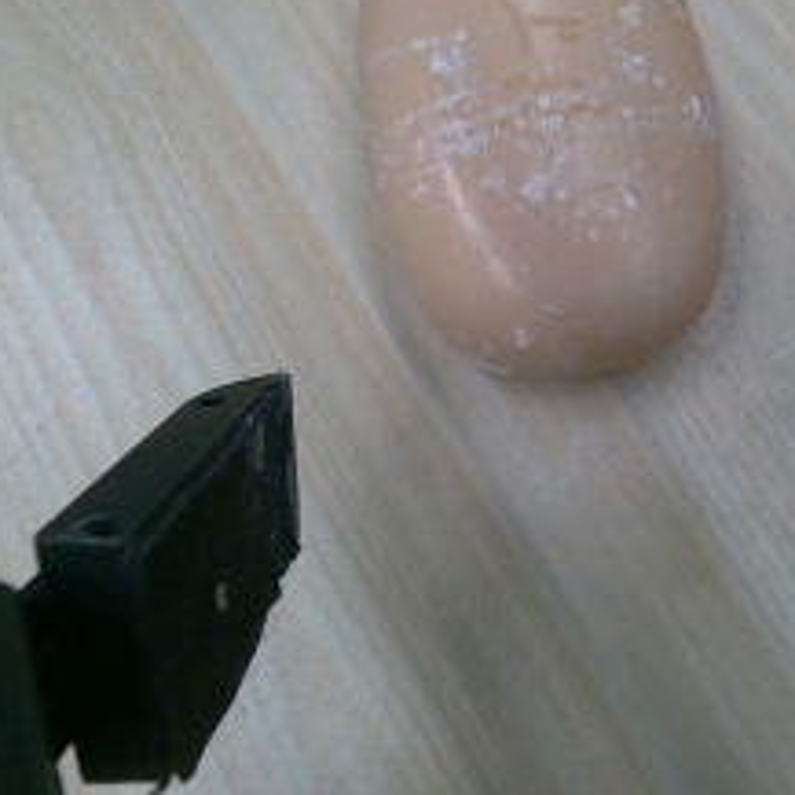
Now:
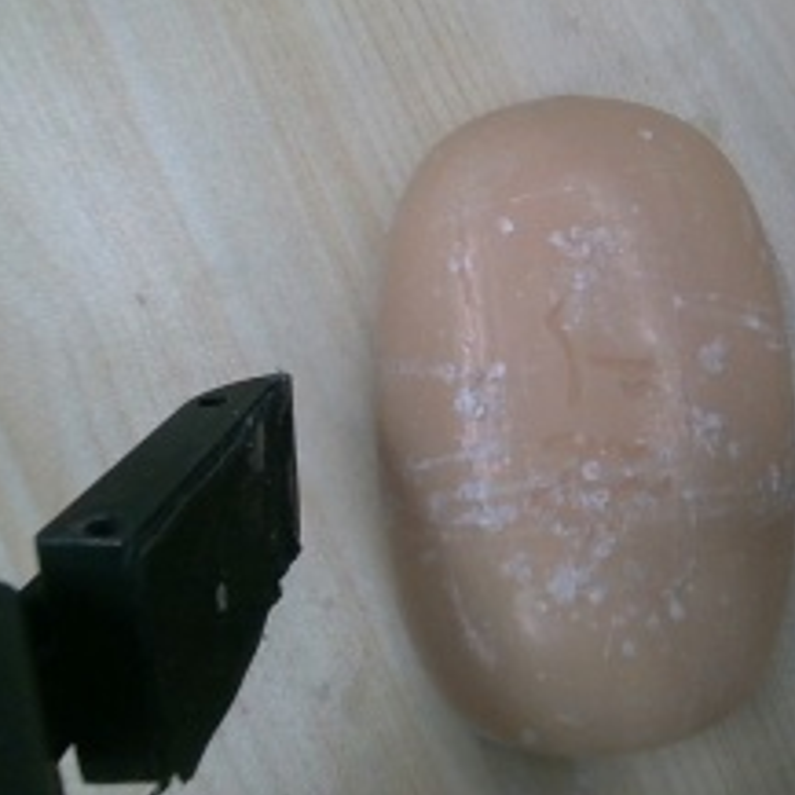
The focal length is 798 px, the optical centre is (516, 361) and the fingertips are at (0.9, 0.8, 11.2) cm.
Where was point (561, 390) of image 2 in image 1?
[513, 44]
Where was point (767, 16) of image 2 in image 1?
out of view
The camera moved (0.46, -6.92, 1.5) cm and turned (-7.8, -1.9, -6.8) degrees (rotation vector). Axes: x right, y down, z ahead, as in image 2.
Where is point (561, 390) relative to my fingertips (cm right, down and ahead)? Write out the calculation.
Same point in image 1: (513, 44)
Lens distortion: small
Without the rotation = (513, 44) rotated by (7.8, 1.9, 6.8) degrees = (587, -86)
Disparity in y = -86 - 390 = -476 px
Pixels from centre = -86 - 361 = -447 px
Depth = (focal length * move down - pixels from centre * move ahead) / disparity = (798 * (-6.92) - (-447) * 1.5) / (-476) = (-5522.16 - (-670.5)) / (-476) = -4851.66 / (-476) = 10.2 cm
Right of the camera = (x - centre x) * depth / focal length = (561 - 516) * 10.2 / 798 = 0.6 cm
Down from the camera = (y - centre y) * depth / focal length = (390 - 361) * 10.2 / 798 = 0.4 cm
Offset = (right, down, depth) - fingertips = (0.6, 0.4, 10.2) - (0.9, 0.8, 11.2) = (-0.3, -0.4, -1.0) cm
Between the fingers? yes
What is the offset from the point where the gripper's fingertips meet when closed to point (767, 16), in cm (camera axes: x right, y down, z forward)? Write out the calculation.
Same point in image 1: out of view, so can't triangulate
Depth ≈ 13.2 cm
Right of the camera = (x - centre x) * depth / focal length = (767 - 516) * 13.2 / 798 = 4.2 cm
Down from the camera = (y - centre y) * depth / focal length = (16 - 361) * 13.2 / 798 = -5.7 cm
Offset = (right, down, depth) - fingertips = (4.2, -5.7, 13.2) - (0.9, 0.8, 11.2) = (3.3, -6.5, 2.0) cm
Between the fingers? no
